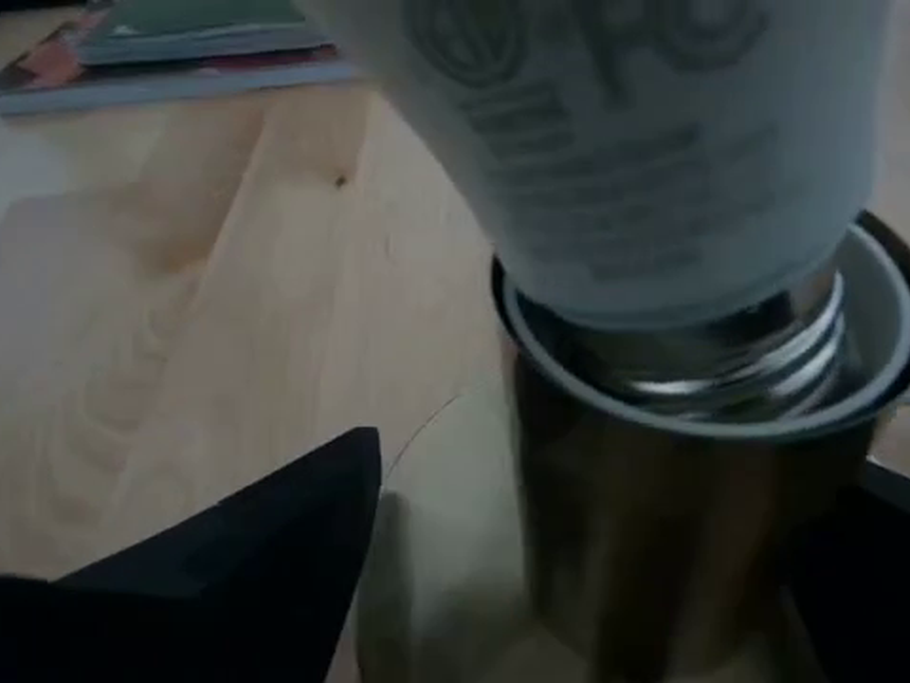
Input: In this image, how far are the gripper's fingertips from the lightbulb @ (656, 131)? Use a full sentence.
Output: The lightbulb @ (656, 131) sits 72 millimeters from the gripper's fingertips.
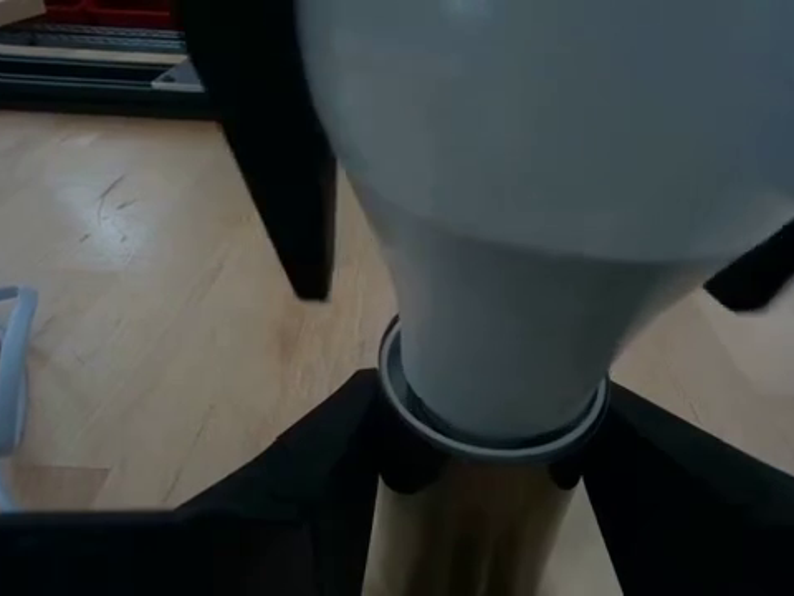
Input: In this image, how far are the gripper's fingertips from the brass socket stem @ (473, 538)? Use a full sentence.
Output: The brass socket stem @ (473, 538) sits 28 millimeters from the gripper's fingertips.
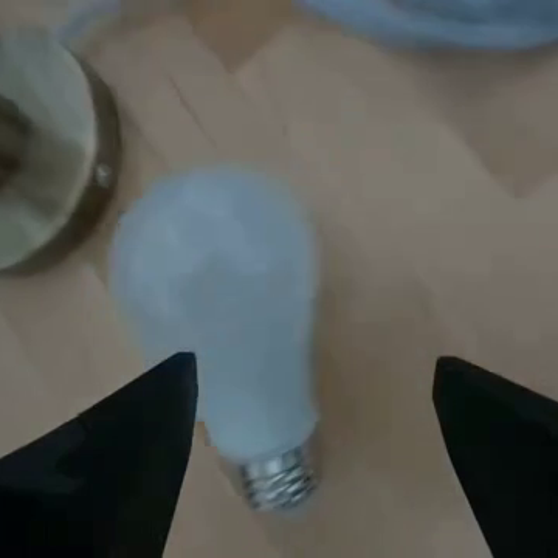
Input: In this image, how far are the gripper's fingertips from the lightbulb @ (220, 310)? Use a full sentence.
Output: The lightbulb @ (220, 310) sits 59 millimeters from the gripper's fingertips.
